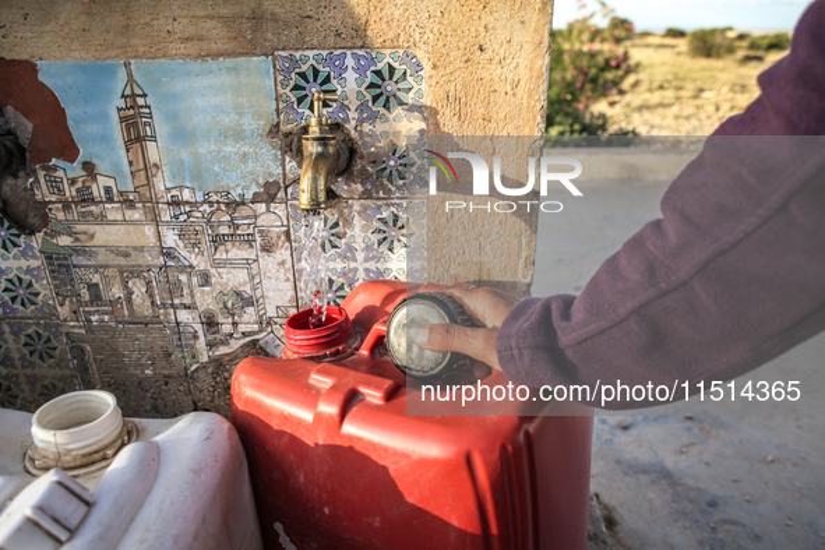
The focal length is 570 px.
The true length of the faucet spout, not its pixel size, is 12.5 centimetres.
